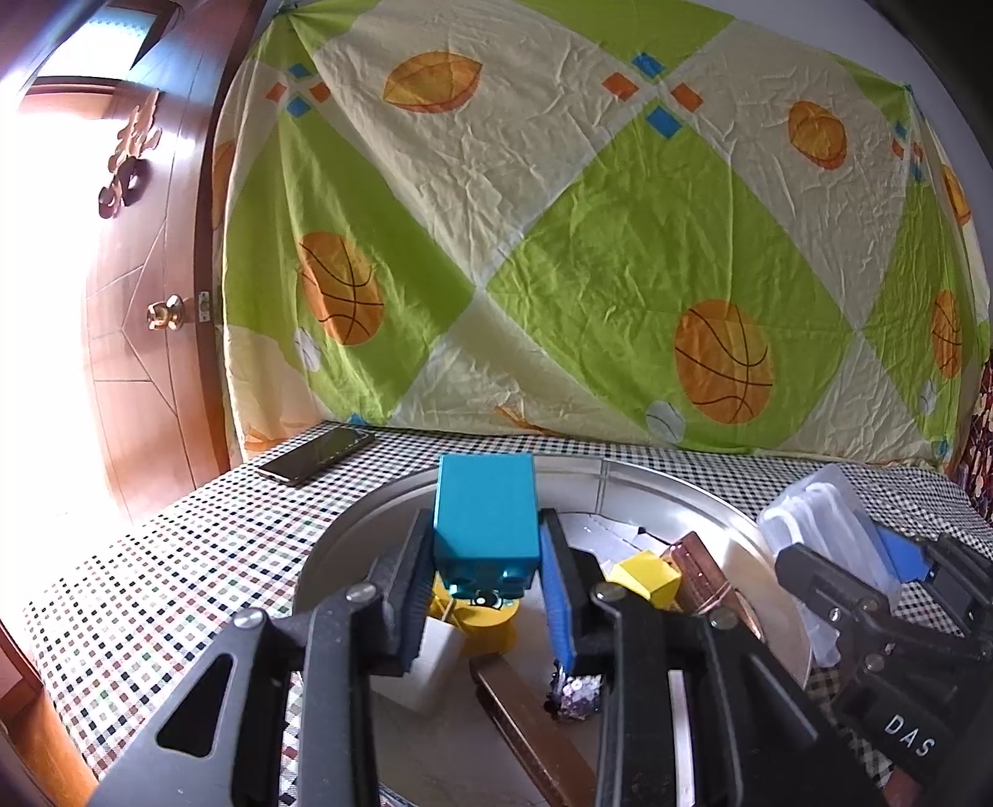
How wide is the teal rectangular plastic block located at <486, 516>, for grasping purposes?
3.1 centimetres
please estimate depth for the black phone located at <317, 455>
43.3 centimetres
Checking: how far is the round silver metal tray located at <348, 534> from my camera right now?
21.5 centimetres
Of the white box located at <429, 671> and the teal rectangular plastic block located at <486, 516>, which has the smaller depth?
the teal rectangular plastic block
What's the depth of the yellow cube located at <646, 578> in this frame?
16.4 centimetres
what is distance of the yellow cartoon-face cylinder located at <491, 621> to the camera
17.1 centimetres
